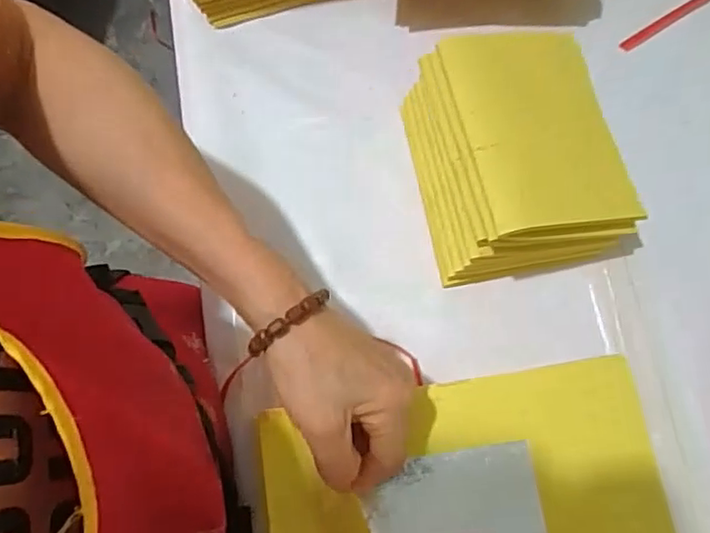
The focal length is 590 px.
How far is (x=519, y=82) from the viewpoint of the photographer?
1.301 ft

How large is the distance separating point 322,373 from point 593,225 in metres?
0.213

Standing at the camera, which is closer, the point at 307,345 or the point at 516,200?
the point at 307,345

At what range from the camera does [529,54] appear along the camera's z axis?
401mm

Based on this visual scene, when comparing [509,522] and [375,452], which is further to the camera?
[509,522]

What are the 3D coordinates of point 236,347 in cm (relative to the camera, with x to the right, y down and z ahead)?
(-8.8, 6.0, 44.4)

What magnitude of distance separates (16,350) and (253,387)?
10.46 inches

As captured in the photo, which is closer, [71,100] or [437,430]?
[71,100]

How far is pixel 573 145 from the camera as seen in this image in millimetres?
378

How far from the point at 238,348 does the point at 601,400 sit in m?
0.253

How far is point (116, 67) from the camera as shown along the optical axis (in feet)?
1.016

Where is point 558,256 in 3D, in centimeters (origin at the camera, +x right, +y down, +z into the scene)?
(15.1, -0.7, 43.4)

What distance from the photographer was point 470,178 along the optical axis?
39.4 centimetres

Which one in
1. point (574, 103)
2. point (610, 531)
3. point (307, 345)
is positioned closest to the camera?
point (307, 345)

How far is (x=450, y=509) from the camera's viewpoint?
34.3 centimetres

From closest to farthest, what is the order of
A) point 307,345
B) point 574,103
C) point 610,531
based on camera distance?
point 307,345
point 610,531
point 574,103

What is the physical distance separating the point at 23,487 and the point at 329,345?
14.1 cm

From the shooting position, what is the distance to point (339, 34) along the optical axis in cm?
51.4

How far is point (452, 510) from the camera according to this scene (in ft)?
1.126

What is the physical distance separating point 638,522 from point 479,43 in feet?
1.050

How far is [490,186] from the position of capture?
1.227 ft

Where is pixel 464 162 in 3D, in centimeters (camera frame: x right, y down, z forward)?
(7.4, -7.0, 39.7)

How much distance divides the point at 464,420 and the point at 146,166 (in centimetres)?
22.9
